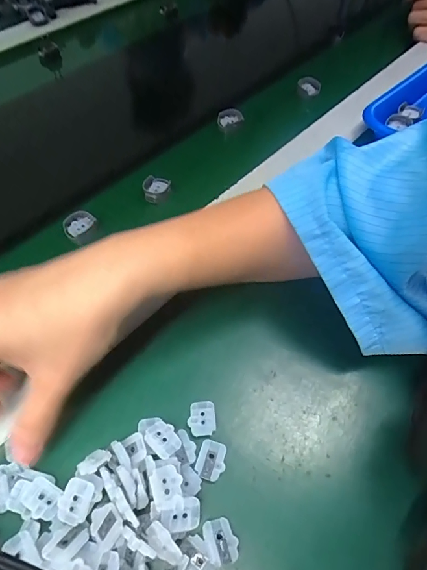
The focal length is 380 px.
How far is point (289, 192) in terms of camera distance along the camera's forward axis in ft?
0.798

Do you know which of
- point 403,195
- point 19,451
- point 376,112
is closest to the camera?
point 19,451

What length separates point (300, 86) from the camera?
0.468m

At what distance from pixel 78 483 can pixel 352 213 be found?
0.227m

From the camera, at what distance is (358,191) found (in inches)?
9.45

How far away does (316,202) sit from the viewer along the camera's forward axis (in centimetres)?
22.9

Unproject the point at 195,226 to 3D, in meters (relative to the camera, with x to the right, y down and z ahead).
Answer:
(-0.011, -0.035, 0.227)

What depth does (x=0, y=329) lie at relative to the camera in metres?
0.187

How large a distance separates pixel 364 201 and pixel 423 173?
35mm

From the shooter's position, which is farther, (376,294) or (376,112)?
(376,112)

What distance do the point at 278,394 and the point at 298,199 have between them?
0.418 feet

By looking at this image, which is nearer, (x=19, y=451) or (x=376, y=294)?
(x=19, y=451)

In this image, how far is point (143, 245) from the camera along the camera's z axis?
0.694 ft

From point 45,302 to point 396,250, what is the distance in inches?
7.75

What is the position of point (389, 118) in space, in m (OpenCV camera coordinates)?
(0.179, -0.170, 0.385)

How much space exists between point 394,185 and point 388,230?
30 millimetres

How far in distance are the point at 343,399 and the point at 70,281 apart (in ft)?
0.613

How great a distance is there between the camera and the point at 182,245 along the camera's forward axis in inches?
8.46

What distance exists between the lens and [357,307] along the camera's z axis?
23.3cm

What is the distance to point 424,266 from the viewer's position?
214 millimetres

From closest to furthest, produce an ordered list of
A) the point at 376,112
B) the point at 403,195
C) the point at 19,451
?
the point at 19,451, the point at 403,195, the point at 376,112

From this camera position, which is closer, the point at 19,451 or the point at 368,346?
the point at 19,451

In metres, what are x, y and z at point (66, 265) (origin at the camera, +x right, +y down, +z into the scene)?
(-0.079, -0.010, 0.203)
